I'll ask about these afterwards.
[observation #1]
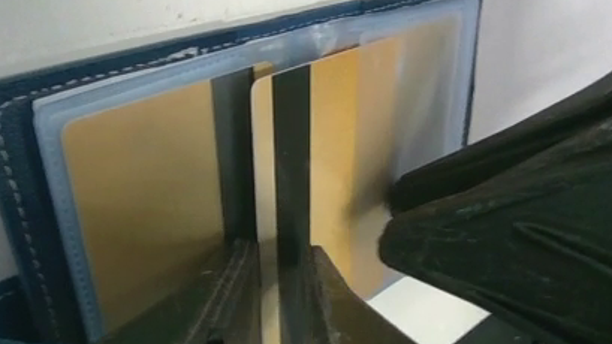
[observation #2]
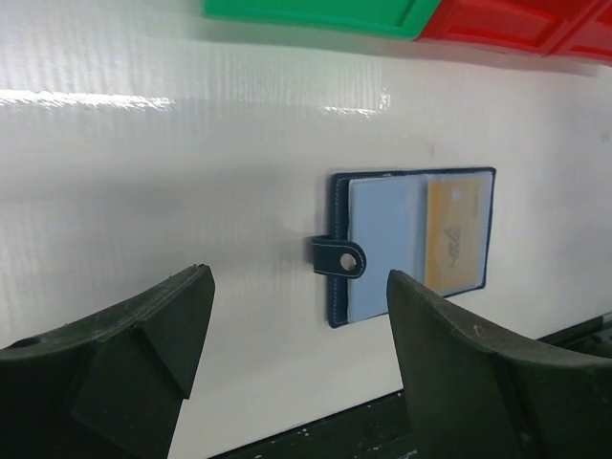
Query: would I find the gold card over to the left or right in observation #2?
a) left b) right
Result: b) right
